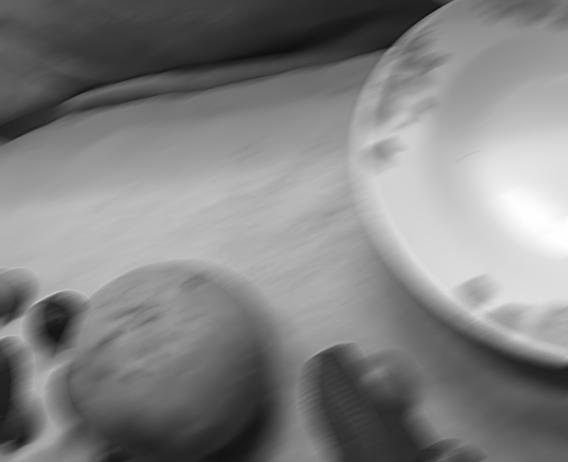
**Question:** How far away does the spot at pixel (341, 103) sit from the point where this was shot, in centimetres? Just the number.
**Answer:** 25

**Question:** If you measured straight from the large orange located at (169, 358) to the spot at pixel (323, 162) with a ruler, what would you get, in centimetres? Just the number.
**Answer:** 13

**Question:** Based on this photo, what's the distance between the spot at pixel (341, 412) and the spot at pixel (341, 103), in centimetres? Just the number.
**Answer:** 18

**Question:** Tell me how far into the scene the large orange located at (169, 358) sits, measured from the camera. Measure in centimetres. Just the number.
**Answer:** 14

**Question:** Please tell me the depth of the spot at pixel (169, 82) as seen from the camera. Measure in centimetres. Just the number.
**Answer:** 33

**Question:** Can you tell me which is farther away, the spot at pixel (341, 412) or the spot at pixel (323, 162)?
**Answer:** spot at pixel (323, 162)

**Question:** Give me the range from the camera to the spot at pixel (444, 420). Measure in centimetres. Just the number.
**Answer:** 15

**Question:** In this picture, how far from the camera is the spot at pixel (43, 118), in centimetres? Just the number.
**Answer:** 38

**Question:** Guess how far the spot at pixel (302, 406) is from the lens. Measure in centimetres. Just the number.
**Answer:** 17

